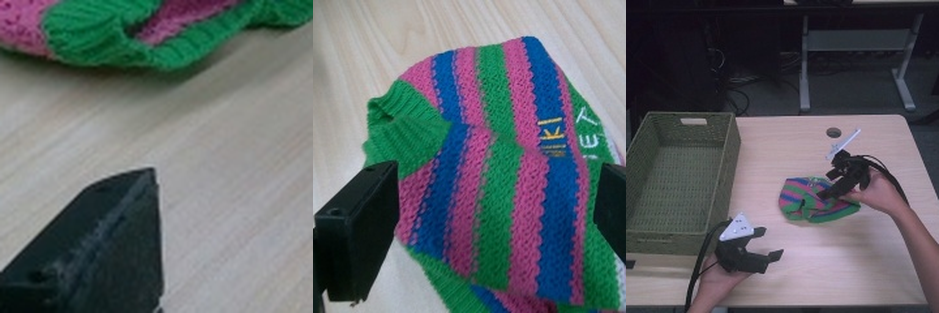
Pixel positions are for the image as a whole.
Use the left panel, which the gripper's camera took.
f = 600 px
Depth of pixel [176, 12] from the viewer? (Unit: cm) Roughly is fine. I'd say 20 centimetres.
Is pixel [152, 1] less than 9.2 centimetres out from the lens? (Y/N) N
Would you say pixel [100, 209] or pixel [58, 207] is farther from the camera? Pixel [58, 207] is farther.
depth from camera for pixel [31, 130]
(Unit: cm) Roughly is fine. 18 centimetres, roughly.
depth check: pixel [281, 86] vs pixel [78, 281], which is farther Pixel [281, 86] is further away.
